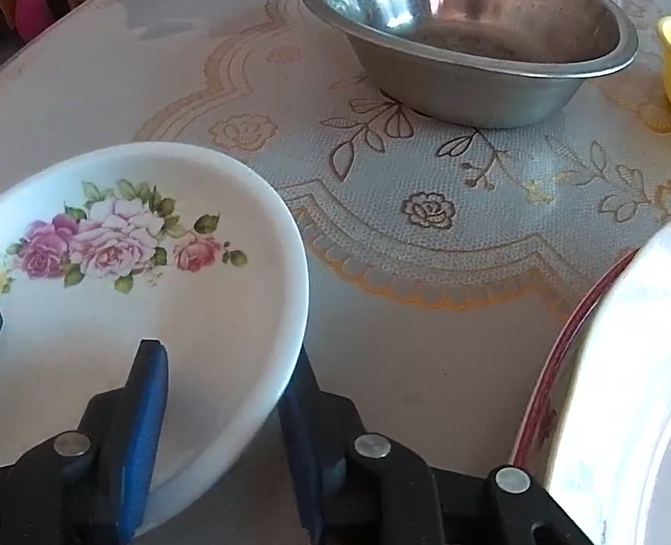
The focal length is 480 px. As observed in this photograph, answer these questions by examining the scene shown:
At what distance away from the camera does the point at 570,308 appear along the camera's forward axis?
6.17 inches

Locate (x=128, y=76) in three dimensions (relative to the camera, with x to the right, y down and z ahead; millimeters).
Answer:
(-125, -122, 257)

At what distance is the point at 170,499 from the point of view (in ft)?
0.287

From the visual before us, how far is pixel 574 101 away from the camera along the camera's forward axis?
0.750 ft

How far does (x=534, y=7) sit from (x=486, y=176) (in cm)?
12.7

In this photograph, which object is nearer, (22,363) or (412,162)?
(22,363)

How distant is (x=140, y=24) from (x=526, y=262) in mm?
319

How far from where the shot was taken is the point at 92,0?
14.21 inches

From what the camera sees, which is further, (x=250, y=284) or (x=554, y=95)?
(x=554, y=95)

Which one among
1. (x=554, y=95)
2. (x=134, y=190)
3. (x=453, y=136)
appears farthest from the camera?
(x=453, y=136)

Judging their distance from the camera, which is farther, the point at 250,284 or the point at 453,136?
the point at 453,136

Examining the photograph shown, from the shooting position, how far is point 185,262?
146mm

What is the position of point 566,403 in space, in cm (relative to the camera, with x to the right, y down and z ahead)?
(5.4, 3.0, 9.7)

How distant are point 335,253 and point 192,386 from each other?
0.236ft

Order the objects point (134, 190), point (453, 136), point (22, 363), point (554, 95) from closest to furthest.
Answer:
point (22, 363) → point (134, 190) → point (554, 95) → point (453, 136)

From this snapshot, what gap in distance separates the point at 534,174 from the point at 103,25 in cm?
34.0

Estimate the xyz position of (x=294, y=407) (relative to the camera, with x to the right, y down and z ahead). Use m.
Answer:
(-0.007, 0.028, 0.095)

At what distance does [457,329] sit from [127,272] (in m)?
0.112

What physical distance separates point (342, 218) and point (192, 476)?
11.6 cm

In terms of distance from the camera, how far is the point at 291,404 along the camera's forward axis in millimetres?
97

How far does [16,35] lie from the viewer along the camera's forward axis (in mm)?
2030

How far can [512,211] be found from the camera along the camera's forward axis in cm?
18.3

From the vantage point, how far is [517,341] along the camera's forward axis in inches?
5.92
